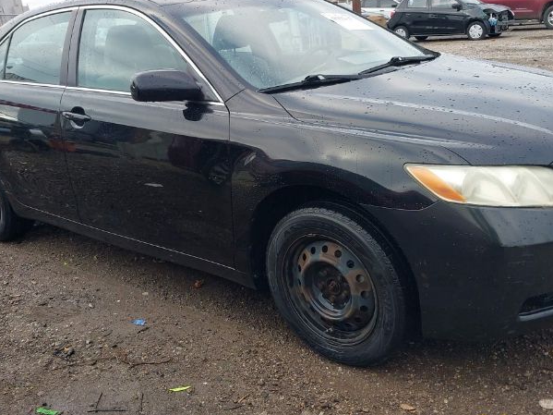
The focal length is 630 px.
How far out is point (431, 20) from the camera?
63.3 ft

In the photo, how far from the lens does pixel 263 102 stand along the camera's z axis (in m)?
2.91

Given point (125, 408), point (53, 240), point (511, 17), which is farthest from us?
point (511, 17)

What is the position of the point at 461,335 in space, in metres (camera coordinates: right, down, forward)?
(0.73, 0.51, 2.49)

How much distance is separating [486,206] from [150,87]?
1630mm

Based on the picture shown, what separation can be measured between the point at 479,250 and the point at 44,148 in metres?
2.74

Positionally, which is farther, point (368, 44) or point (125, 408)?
point (368, 44)

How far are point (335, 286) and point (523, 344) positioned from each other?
0.92 metres

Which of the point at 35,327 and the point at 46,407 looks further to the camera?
the point at 35,327

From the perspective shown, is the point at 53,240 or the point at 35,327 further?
the point at 53,240

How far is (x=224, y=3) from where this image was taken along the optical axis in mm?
3592

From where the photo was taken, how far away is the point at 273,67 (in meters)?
3.17

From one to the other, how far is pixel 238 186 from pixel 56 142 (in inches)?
57.2

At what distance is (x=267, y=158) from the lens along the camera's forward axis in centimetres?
280

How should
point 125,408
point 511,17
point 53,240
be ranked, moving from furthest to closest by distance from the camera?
1. point 511,17
2. point 53,240
3. point 125,408

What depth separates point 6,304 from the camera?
153 inches

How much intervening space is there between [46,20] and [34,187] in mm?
1083

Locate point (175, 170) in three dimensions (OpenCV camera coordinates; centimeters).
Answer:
(-50, -19, 318)

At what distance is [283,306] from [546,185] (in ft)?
4.31

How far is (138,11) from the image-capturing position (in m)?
3.48

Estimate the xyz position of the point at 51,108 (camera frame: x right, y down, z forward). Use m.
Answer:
(-1.35, -0.59, 3.82)

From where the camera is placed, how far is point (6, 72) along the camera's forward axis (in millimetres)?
4363

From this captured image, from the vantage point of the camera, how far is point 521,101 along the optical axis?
108 inches
